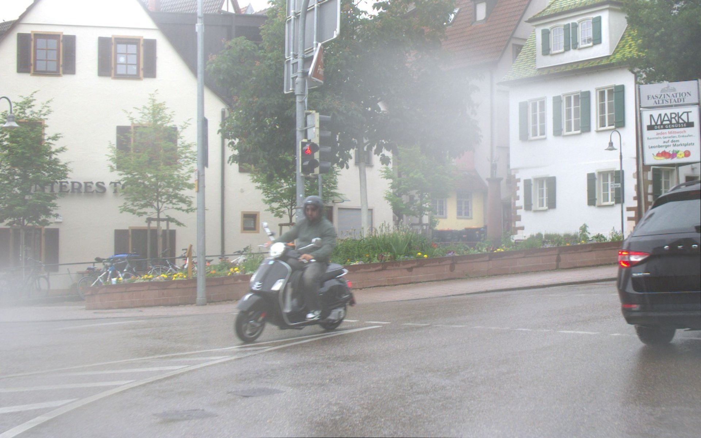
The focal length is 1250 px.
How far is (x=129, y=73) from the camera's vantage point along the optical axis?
4016 centimetres

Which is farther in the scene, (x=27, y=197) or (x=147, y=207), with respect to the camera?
(x=147, y=207)

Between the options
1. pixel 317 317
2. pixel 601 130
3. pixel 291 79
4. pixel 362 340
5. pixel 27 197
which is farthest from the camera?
pixel 601 130

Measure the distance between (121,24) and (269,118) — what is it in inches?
594

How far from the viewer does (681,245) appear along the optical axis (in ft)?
32.6

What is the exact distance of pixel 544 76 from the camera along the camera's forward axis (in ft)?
173

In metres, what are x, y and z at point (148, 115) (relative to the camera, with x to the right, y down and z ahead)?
(-6.42, -3.18, 40.19)

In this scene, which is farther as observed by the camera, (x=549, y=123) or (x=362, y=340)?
(x=549, y=123)

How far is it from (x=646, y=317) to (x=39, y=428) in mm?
4899

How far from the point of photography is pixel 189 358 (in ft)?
41.5

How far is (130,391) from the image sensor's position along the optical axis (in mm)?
10001

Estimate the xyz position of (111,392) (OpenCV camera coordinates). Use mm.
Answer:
(-1885, 1410, 9982)

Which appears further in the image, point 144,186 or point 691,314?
point 144,186

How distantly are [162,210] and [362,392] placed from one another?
31.2 meters

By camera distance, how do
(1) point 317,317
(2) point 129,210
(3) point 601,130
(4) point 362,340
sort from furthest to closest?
(3) point 601,130
(2) point 129,210
(1) point 317,317
(4) point 362,340

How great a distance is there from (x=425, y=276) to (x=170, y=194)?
15234 mm

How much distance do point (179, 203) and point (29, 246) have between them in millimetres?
4869

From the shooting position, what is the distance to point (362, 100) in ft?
85.7

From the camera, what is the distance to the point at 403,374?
34.5 feet

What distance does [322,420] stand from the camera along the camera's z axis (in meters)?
8.40

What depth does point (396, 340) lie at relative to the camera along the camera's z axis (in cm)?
1332

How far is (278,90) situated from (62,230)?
15.5m

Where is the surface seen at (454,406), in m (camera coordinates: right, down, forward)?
(0.74, 1.33, 8.72)
